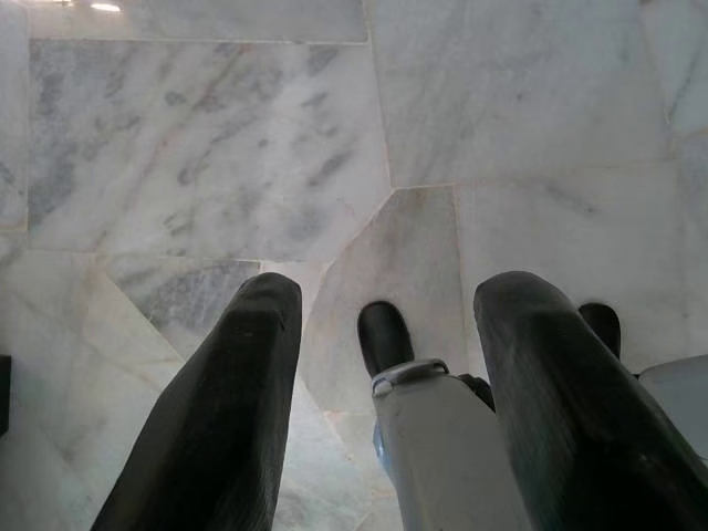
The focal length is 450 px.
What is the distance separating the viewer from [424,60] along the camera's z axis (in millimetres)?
644

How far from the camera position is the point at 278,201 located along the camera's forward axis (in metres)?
0.655

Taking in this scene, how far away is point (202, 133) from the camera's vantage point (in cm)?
65.8

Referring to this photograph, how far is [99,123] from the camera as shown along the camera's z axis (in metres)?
0.663

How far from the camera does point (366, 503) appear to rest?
2.136ft

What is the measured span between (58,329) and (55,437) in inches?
6.47

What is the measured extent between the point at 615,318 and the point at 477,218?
0.787 feet

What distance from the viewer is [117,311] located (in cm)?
66.6

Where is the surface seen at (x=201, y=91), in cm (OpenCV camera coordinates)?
(-23.0, -25.6, 65.6)

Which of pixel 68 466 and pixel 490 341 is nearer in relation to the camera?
pixel 490 341

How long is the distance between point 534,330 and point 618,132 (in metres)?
0.688

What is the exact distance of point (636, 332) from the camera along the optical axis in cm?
63.8

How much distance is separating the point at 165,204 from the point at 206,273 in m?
0.120

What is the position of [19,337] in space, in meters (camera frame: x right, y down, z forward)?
(-0.511, 0.110, 0.672)

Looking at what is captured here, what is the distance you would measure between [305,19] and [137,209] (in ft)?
1.223

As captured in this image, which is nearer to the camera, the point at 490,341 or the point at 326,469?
the point at 490,341

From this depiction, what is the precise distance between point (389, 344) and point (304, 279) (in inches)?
6.11

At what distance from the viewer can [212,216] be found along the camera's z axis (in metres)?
0.659

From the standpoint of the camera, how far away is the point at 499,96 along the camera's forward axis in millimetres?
641

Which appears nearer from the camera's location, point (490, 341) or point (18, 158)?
point (490, 341)

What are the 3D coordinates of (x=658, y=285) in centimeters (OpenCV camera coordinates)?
(43.0, 3.0, 63.6)
